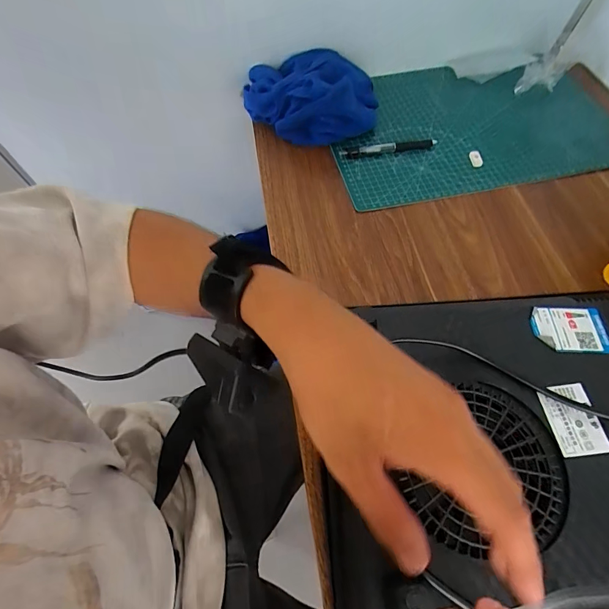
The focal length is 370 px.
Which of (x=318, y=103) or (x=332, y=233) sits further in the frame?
(x=318, y=103)

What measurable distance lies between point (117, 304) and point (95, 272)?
3.4 centimetres

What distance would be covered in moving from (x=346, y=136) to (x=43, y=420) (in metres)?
0.499

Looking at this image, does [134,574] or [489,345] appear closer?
[134,574]

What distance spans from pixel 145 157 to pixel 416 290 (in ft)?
2.506

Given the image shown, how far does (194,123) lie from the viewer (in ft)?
2.515

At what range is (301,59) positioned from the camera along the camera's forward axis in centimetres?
58.1

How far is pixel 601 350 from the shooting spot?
32.9 centimetres

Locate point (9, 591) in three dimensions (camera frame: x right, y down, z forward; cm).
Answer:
(-15.8, 15.4, 19.7)

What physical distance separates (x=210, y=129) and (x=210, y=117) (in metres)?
0.041

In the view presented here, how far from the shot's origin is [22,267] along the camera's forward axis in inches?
9.10

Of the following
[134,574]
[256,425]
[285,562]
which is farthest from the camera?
[285,562]

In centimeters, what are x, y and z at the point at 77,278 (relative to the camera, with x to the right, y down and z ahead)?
(-16.1, -1.8, 26.1)

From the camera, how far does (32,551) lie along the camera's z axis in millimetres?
217

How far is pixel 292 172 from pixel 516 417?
1.321 ft

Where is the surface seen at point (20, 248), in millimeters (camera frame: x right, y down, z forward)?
(-177, -35, 229)

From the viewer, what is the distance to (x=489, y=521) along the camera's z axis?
0.497 feet

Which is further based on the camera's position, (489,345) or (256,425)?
(256,425)

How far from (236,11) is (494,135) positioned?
39.8 cm

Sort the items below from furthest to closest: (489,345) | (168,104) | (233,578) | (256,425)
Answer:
(168,104), (256,425), (233,578), (489,345)

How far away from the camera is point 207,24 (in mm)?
466

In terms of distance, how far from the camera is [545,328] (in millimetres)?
337

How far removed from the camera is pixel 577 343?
1.085ft
